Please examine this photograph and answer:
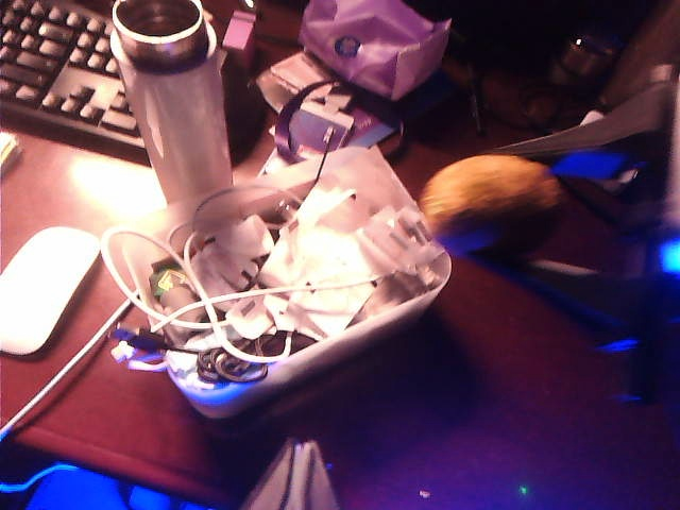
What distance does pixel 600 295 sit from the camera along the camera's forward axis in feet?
0.719

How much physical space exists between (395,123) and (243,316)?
0.301 m

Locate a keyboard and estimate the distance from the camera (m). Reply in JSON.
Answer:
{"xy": [54, 60], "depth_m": 0.491}

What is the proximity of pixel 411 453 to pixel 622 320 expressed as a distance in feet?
0.750

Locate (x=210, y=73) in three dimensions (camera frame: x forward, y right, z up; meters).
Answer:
(0.326, -0.093, 0.123)

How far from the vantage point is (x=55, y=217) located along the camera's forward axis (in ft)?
1.455

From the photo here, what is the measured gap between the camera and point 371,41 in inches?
19.82

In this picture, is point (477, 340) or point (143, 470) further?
point (477, 340)

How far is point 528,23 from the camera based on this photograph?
1.993ft

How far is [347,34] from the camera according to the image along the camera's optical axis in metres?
0.508

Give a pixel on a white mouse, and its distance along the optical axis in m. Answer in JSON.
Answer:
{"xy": [44, 286], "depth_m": 0.396}

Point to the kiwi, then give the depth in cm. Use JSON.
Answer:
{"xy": [488, 201], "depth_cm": 23.4}

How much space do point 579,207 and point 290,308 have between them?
35.8cm

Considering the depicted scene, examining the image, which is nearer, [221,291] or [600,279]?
[600,279]

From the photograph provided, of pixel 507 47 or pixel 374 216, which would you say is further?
pixel 507 47

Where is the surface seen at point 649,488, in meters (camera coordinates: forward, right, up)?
(0.395, 0.247, -0.190)

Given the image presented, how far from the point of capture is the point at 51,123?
1.550 feet

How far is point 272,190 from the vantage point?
0.398 meters

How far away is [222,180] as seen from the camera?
410 millimetres

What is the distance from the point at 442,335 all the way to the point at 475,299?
52 millimetres
